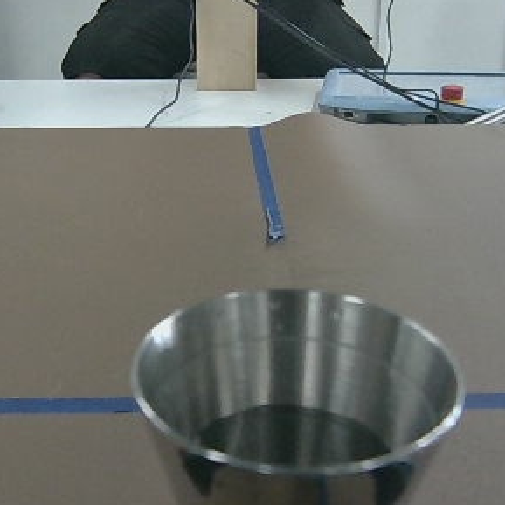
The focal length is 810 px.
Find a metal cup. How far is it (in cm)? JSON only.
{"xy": [297, 406], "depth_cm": 14.0}
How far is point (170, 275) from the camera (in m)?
0.418
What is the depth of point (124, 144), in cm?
63.9
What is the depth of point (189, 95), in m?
1.255
